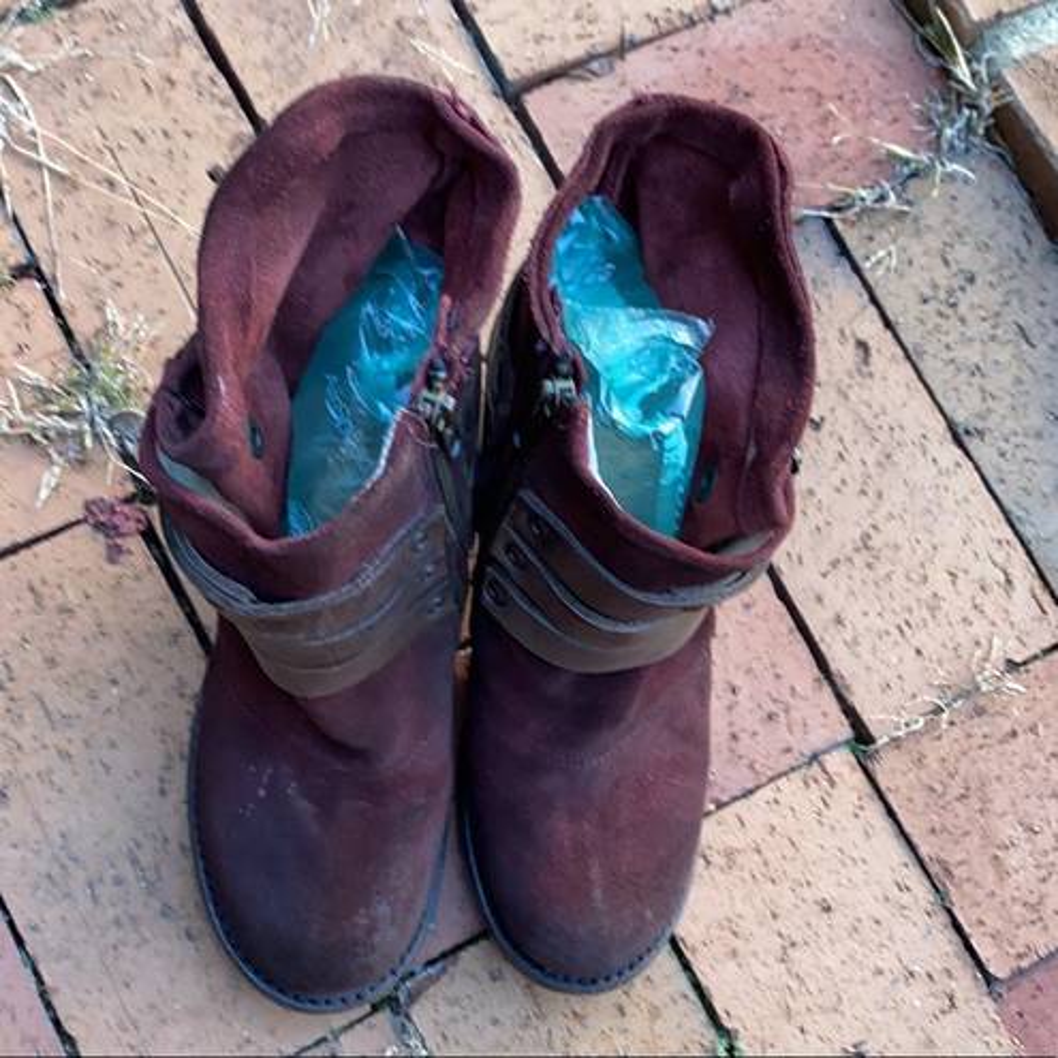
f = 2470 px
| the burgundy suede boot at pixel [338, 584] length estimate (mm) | 272 |
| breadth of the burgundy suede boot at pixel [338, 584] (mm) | 89 |
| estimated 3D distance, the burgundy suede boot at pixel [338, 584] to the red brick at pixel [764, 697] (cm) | 21 |
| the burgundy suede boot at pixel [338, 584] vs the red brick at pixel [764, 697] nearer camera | burgundy suede boot |
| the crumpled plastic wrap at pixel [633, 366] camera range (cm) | 75 |
